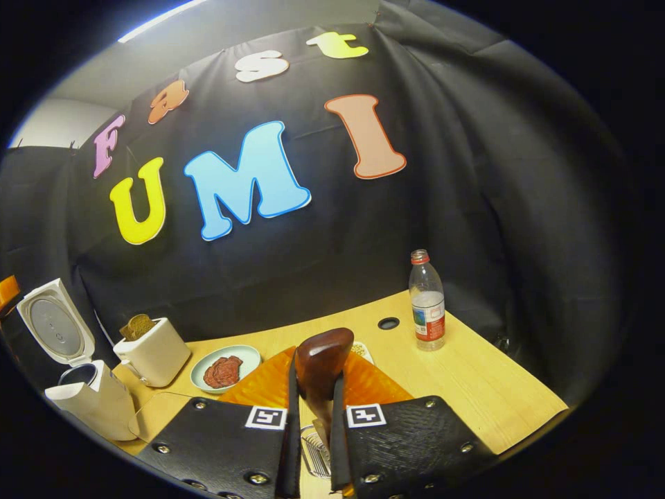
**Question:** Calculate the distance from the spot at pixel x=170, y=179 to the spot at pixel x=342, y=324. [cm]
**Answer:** Roughly 75.0cm.

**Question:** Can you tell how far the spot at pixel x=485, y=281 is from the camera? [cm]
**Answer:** Approximately 56.6cm.

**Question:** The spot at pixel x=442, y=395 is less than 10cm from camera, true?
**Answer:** No.

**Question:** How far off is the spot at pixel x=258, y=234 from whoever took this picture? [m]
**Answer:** About 0.589m.

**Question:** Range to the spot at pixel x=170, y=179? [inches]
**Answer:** That's 22.1in.

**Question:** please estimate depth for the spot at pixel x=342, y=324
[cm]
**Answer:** The depth is 57.7cm.

